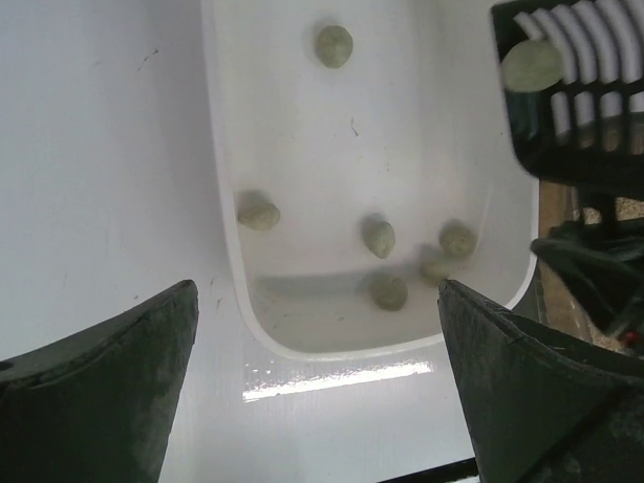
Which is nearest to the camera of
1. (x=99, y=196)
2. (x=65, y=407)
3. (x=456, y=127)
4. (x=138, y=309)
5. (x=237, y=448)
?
(x=65, y=407)

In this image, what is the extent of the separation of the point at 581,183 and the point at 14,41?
393 mm

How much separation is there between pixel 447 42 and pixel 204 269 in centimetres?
31.5

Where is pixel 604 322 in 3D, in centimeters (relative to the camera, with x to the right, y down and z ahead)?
(17.7, 5.1, 25.3)

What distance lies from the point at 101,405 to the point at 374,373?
0.359 meters

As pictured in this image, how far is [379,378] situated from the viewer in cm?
41.7

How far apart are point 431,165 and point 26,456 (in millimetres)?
396

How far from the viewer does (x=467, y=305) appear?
4.71 inches

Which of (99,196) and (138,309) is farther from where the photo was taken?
(99,196)

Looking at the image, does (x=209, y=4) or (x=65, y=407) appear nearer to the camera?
(x=65, y=407)

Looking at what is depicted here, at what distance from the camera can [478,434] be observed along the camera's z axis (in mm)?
112

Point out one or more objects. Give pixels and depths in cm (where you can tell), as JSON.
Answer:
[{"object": "tub", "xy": [232, 269]}, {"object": "scoop", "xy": [581, 102], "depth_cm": 22.2}]

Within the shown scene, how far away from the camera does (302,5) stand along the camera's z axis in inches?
13.98

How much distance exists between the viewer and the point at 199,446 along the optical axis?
360mm

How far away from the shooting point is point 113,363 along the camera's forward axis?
0.294 ft

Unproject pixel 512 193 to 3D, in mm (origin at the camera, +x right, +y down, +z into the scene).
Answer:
(179, -45, 381)

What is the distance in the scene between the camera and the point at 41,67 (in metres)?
0.295

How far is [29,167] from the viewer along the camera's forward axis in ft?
0.979
